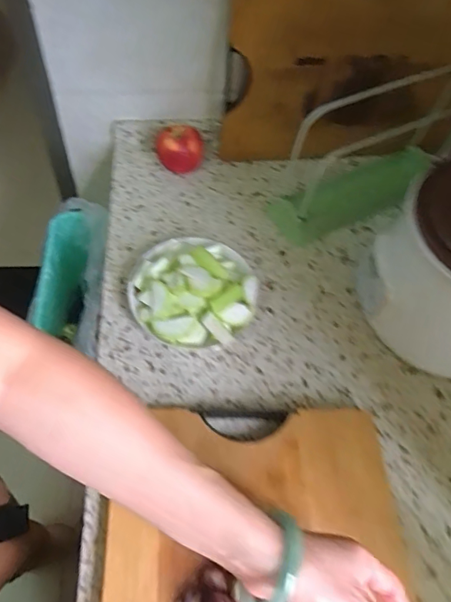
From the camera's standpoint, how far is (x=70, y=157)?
0.834 m

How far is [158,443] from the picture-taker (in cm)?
33.6

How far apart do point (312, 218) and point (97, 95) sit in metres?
0.403

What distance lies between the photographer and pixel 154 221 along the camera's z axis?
0.705 meters

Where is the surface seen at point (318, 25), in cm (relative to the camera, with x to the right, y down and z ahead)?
(12.5, -36.9, 59.2)

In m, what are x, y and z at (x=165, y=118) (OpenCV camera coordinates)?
(-0.102, -0.311, 0.750)

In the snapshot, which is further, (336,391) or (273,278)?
(273,278)

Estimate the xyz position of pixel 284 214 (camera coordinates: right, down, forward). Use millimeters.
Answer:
(90, -135, 717)

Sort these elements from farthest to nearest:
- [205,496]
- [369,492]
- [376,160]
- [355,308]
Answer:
1. [376,160]
2. [355,308]
3. [369,492]
4. [205,496]

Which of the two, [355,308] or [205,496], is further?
[355,308]

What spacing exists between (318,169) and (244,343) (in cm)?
34.8

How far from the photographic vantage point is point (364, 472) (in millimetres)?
519

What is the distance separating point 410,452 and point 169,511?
1.130 ft

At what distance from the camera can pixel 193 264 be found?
0.604 meters

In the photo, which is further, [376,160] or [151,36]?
[376,160]

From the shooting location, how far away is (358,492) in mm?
516

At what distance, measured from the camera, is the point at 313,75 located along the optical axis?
66.5cm

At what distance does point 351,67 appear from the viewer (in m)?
0.660

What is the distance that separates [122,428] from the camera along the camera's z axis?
33.1 cm

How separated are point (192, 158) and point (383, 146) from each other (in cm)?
33.0

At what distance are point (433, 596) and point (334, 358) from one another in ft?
0.811

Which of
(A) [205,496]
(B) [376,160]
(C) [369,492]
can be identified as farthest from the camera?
(B) [376,160]

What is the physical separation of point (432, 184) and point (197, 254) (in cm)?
28.8
